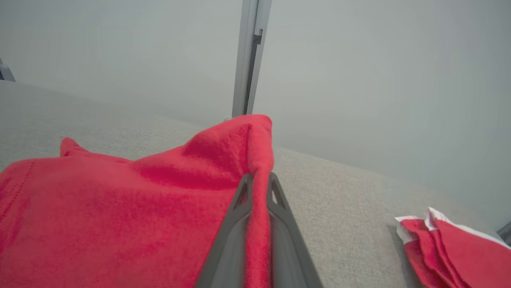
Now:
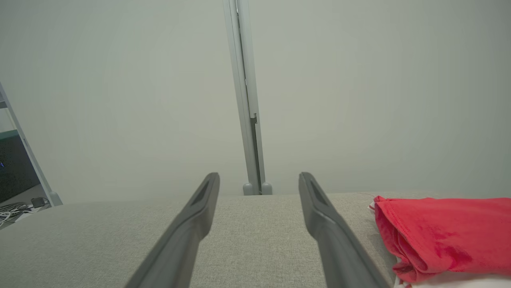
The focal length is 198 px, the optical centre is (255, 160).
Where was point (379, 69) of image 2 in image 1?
[437, 22]
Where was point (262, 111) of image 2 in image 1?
[270, 29]
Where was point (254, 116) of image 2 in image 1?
[259, 33]
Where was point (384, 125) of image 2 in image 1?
[407, 97]
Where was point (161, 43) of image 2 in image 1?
out of view
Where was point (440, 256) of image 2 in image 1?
out of view
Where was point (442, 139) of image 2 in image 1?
[458, 135]
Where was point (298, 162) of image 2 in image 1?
[293, 110]
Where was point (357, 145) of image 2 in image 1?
[366, 110]
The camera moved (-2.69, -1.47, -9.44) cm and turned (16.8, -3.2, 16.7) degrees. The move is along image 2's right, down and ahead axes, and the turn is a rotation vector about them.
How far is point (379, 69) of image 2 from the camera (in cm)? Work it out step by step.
Same point in image 1: (437, 22)
Lens distortion: too large to triangulate
Depth ≈ 56.1 cm
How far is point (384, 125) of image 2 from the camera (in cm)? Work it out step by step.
Same point in image 1: (407, 97)
Lens distortion: small
Corrected for the turn = (407, 97) rotated by (-16.8, 3.2, -16.7) degrees = (397, 115)
Parallax in x = 397 − 384 = 13 px
Pixels from centre = 397 − 255 = 142 px
Depth = (focal length × move right − pixels from centre × move ahead) / parallax = (198 × (-2.69) − 142 × (-9.44)) / 13 = (-532.62 − (-1340.48)) / 13 = 807.86 / 13 = 62.1 cm
